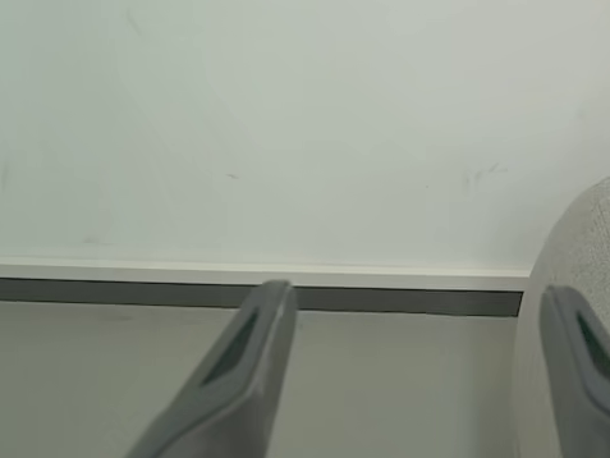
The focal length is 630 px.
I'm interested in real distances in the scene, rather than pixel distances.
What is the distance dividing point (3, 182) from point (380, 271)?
0.469 meters

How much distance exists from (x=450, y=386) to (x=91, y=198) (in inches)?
19.23

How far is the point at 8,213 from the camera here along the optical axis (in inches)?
33.61

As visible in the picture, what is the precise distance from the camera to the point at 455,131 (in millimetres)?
670

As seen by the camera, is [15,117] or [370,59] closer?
[370,59]

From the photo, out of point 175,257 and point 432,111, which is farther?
point 175,257

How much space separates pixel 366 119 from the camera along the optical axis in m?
0.685

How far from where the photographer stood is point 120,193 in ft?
2.637

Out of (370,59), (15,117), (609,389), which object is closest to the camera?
(609,389)

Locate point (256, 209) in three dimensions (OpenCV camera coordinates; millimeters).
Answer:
(-57, -23, 776)

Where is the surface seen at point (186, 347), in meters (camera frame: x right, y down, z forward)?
(-0.147, 0.149, 0.815)

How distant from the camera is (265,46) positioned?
2.199 ft

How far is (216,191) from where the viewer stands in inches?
30.46

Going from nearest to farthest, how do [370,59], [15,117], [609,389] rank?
[609,389]
[370,59]
[15,117]

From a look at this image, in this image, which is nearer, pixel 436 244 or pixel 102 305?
pixel 436 244

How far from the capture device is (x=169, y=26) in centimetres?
68.2

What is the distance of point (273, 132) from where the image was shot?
718 mm

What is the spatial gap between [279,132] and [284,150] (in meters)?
0.022

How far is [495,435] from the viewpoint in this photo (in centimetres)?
62.8

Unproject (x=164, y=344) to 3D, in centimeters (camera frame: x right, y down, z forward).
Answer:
(-17.5, 14.7, 82.4)

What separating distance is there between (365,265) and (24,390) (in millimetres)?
423

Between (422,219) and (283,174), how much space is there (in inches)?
6.71

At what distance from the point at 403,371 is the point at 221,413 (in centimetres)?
67.4
